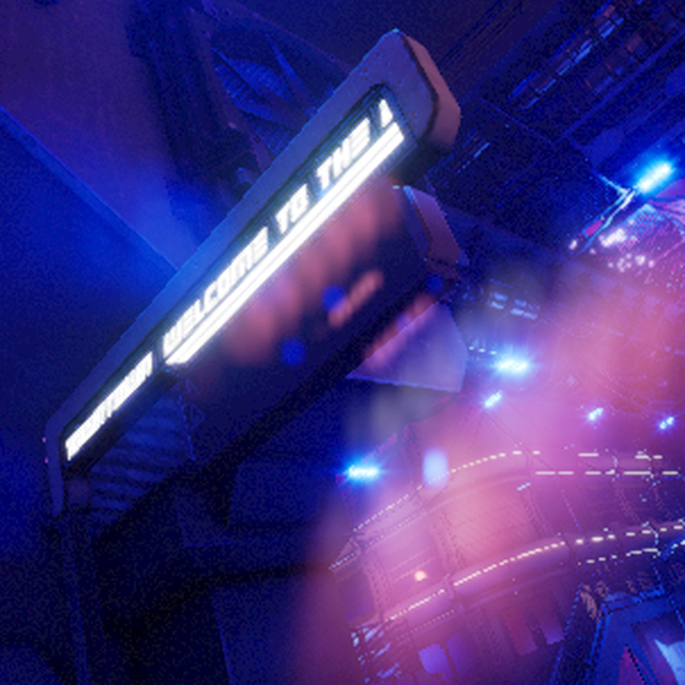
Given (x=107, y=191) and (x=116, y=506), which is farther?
(x=116, y=506)

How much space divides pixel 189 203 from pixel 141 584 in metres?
5.00

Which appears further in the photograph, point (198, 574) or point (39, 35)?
point (198, 574)

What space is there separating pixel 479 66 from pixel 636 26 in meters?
4.43

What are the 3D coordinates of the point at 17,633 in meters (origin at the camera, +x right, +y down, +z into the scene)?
(-4.13, 3.70, 9.65)

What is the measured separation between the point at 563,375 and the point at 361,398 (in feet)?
41.3

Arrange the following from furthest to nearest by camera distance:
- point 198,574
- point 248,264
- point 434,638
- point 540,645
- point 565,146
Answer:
point 434,638
point 540,645
point 565,146
point 198,574
point 248,264

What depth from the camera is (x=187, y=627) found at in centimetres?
954

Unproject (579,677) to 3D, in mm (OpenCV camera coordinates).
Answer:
(7332, 10223, 22443)

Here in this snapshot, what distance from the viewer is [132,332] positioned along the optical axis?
6479 millimetres

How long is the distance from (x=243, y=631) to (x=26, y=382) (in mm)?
4133

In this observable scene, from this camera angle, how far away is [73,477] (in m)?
7.11

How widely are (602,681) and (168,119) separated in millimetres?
19650

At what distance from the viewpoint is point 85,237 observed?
25.8 feet

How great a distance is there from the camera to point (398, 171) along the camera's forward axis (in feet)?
14.7

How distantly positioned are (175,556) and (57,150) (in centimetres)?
501

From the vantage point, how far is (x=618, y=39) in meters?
20.1

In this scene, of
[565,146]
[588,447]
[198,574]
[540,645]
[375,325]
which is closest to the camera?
[375,325]

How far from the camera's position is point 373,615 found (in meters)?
38.0

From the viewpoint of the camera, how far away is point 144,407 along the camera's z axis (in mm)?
6546

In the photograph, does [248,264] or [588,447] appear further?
[588,447]

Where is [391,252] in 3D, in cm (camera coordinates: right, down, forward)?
(30, -55, 432)

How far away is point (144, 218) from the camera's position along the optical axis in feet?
25.6
